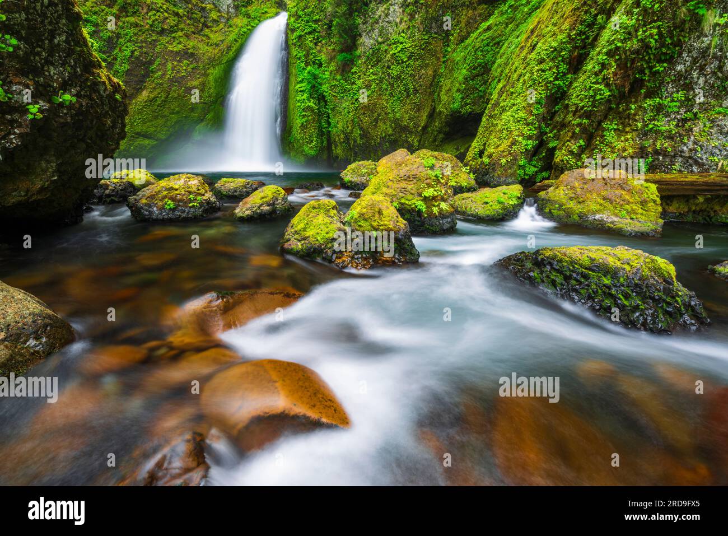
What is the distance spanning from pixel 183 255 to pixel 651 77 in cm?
1171

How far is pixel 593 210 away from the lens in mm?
7832

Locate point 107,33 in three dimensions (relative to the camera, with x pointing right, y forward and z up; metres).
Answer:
(-16.85, 21.23, 15.43)

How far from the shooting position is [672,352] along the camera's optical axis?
3.41 m

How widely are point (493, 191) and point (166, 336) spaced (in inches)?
342

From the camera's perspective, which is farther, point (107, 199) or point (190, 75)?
point (190, 75)

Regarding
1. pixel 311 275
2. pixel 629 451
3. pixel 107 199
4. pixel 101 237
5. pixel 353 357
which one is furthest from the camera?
pixel 107 199

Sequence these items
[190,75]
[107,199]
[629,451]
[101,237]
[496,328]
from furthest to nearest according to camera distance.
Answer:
1. [190,75]
2. [107,199]
3. [101,237]
4. [496,328]
5. [629,451]

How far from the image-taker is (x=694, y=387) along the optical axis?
2928 mm

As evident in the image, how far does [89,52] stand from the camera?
5.35 metres

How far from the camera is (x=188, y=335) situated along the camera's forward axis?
353 centimetres

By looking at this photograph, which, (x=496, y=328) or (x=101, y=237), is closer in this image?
(x=496, y=328)

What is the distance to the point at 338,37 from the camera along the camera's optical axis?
21.1 meters

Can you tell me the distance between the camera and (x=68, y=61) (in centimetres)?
495

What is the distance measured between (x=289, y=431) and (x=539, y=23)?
15.4 m

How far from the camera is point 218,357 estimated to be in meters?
3.16

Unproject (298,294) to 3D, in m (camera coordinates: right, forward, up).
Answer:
(-0.94, 4.62, -0.39)

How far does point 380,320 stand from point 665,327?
10.8ft

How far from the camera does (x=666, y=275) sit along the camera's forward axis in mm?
3861

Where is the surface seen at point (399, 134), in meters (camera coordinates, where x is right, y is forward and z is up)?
(2.12, 19.59, 8.09)

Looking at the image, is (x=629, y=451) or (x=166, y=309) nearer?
(x=629, y=451)

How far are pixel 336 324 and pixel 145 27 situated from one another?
93.6ft

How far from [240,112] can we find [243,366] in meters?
26.0
